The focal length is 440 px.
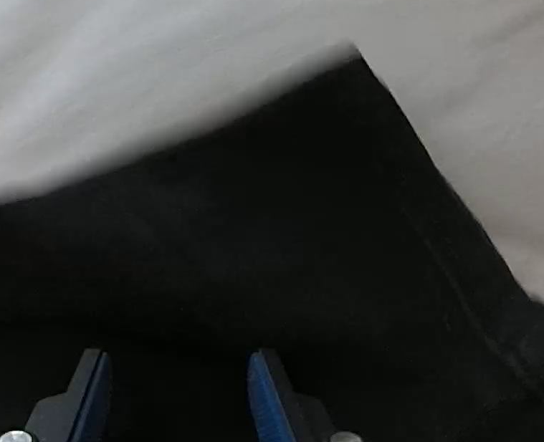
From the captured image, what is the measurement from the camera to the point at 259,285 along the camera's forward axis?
159 millimetres

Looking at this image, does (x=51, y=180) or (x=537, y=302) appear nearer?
(x=537, y=302)

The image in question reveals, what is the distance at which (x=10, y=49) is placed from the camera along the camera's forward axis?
0.944 feet

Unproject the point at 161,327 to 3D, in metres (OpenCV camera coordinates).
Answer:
(-0.040, 0.039, 0.156)

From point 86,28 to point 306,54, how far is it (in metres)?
0.170

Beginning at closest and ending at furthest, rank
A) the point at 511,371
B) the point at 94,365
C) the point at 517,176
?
the point at 94,365 → the point at 511,371 → the point at 517,176

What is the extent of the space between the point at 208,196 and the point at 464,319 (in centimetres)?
11.3

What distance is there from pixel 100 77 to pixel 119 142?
6.8 cm

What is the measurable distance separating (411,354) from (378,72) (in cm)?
14.6

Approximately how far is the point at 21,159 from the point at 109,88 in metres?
0.066

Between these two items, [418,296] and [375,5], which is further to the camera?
[375,5]

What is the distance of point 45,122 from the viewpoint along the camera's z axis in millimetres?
229

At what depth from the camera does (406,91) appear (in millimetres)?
216

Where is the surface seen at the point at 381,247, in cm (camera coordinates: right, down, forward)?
(4.3, 1.0, 16.7)

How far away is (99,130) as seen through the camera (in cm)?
21.7

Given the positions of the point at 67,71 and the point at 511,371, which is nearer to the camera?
the point at 511,371

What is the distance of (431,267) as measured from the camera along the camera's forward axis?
0.164 meters

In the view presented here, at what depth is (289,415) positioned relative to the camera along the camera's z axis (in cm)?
9.1

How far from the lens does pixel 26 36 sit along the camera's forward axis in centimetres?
29.6

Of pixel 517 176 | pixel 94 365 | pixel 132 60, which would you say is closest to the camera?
pixel 94 365

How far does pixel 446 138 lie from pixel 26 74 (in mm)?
268

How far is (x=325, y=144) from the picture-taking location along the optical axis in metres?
0.189

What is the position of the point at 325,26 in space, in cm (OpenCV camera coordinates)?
(3.7, -11.7, 25.0)
